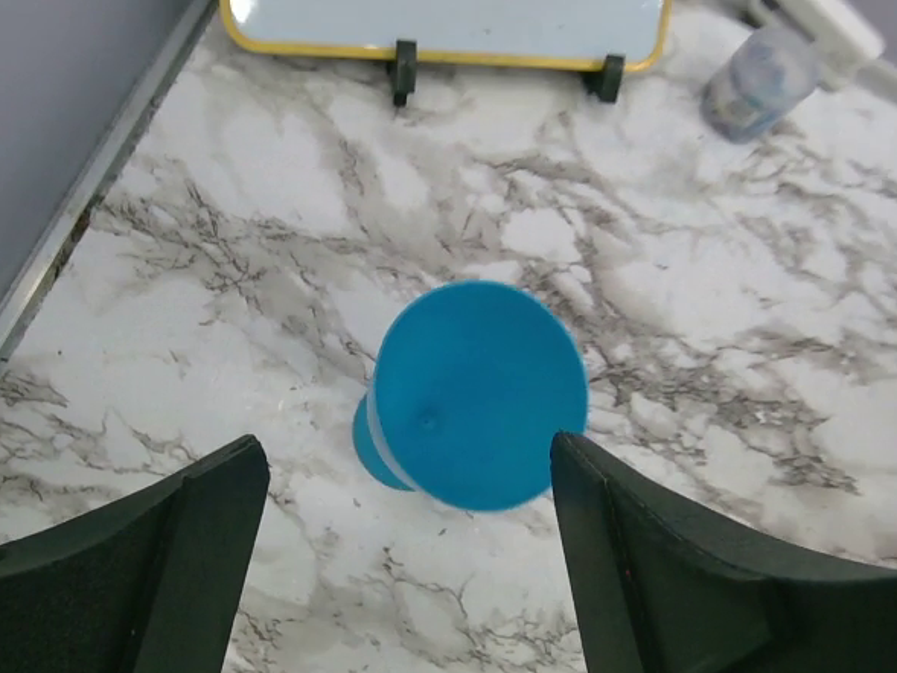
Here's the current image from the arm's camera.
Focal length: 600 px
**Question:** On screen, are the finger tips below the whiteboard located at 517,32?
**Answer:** Yes.

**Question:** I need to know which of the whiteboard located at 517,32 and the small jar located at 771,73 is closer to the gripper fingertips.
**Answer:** It would be the whiteboard.

